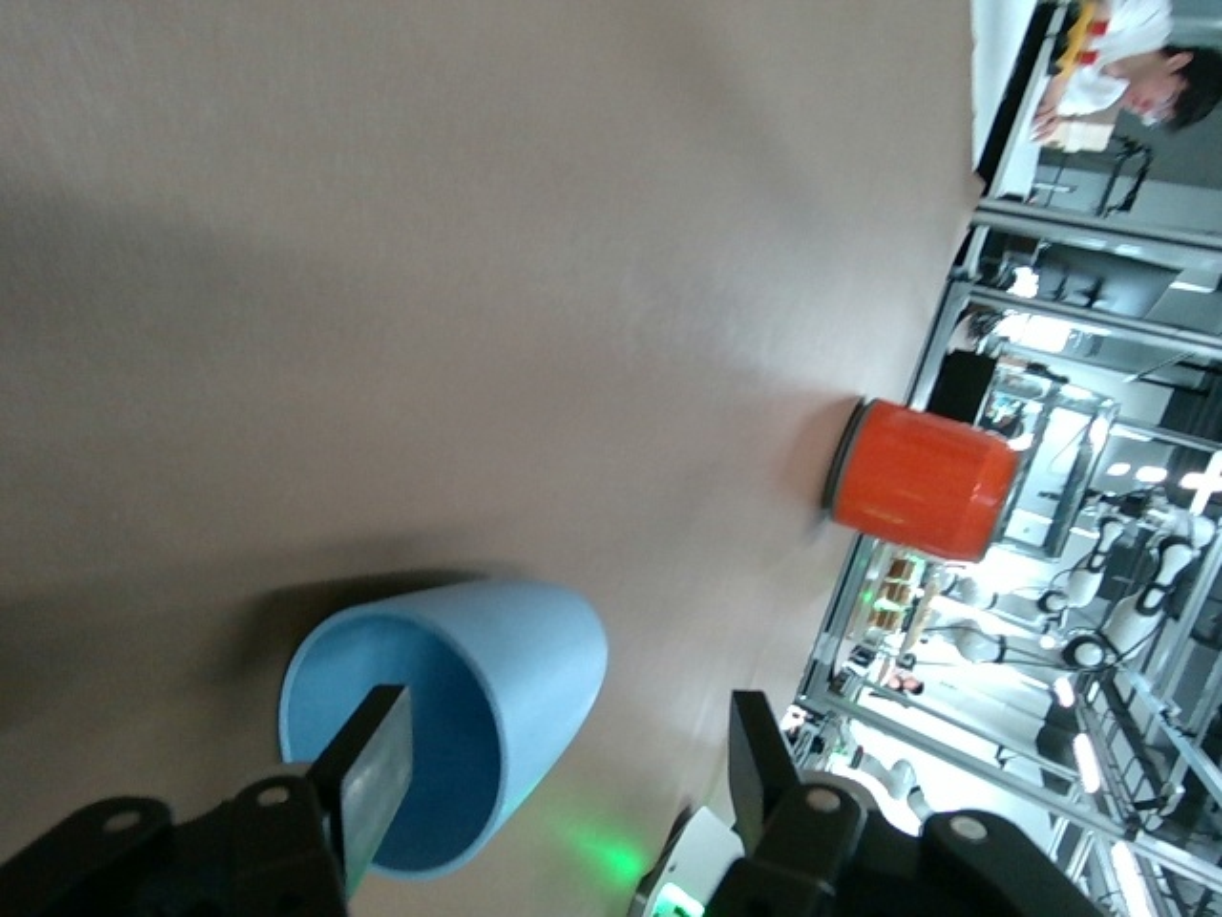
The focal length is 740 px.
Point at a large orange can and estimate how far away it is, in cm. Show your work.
Location: (923, 478)
Opposite edges: (898, 546), (940, 416)
Size in pixels = √((940 − 898)² + (546 − 416)²) = 137 px
Physical size ≈ 17.5 cm
Depth = focal length × physical size / size in pixels = 740 × 17.5 / 137 = 94.5 cm
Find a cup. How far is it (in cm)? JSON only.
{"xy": [501, 669], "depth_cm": 21.3}
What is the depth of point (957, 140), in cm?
100.1
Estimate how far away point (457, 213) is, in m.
0.219
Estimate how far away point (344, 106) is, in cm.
17.5
